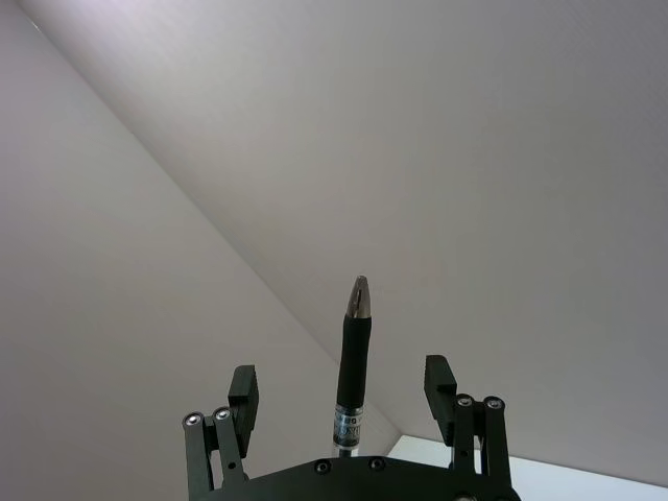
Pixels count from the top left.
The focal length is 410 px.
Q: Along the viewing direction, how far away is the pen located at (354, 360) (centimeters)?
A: roughly 14.0 centimeters
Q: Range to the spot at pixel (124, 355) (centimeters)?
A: roughly 69.4 centimeters
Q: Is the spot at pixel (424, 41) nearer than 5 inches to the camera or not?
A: no
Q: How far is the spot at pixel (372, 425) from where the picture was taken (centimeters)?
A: roughly 88.3 centimeters
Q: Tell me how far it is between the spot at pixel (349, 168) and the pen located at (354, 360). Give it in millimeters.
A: roughly 312 millimeters
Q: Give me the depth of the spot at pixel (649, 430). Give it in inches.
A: roughly 14.7 inches
